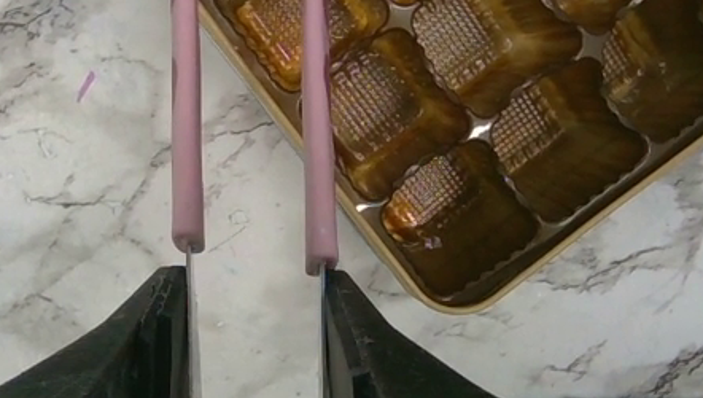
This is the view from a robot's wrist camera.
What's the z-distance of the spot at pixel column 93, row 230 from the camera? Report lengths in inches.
Maybe 10.2 in.

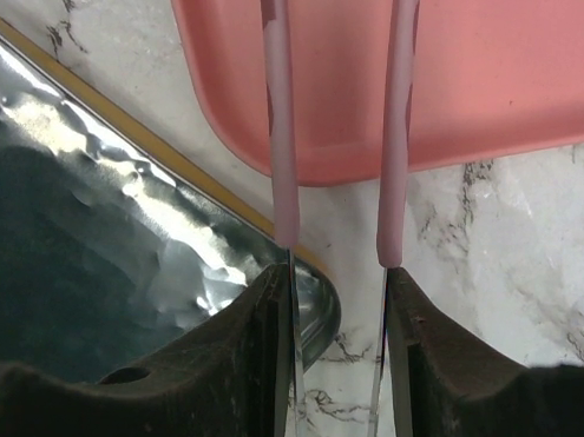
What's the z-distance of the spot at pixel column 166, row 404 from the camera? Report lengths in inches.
Maybe 2.0 in.

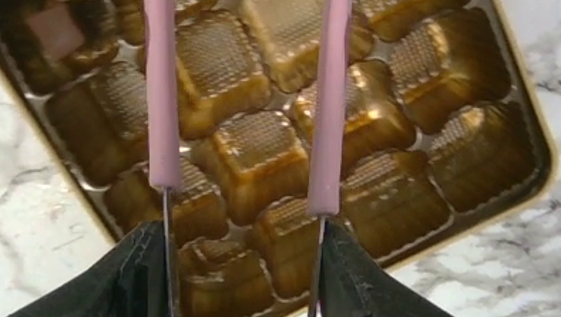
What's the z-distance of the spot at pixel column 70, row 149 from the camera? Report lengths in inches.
Maybe 9.6 in.

